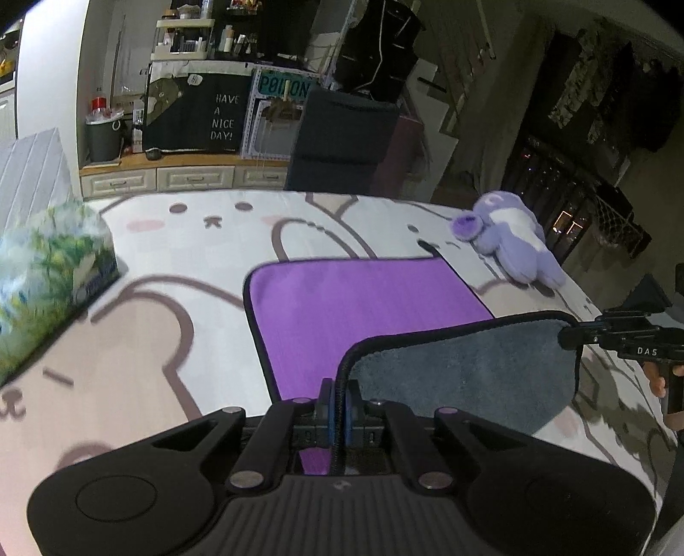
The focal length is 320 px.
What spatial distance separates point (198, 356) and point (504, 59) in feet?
11.07

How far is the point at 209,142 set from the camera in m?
1.74

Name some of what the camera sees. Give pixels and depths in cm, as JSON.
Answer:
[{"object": "cartoon-print sheet", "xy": [141, 342], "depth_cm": 22.3}]

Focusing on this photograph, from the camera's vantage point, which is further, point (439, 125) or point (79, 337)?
point (439, 125)

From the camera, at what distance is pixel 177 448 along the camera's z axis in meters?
0.07

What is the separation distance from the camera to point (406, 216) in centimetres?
54.1

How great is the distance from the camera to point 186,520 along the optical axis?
0.04 metres

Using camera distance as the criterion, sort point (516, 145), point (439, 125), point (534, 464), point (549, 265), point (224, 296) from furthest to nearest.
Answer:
point (516, 145), point (439, 125), point (549, 265), point (224, 296), point (534, 464)

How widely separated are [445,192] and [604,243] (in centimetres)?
147.9

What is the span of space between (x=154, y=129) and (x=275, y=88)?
0.76 meters

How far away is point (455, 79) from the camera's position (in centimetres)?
193.1

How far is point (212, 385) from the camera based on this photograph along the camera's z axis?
21.7cm

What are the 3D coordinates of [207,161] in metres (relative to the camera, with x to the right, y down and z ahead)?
(-0.812, -0.728, 1.750)

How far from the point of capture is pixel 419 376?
171 mm

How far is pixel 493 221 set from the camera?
0.55 m

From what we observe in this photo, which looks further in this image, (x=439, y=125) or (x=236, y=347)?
(x=439, y=125)

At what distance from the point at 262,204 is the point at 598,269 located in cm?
243.3

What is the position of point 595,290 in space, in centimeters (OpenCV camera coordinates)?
(191.2, 3.5, 185.5)
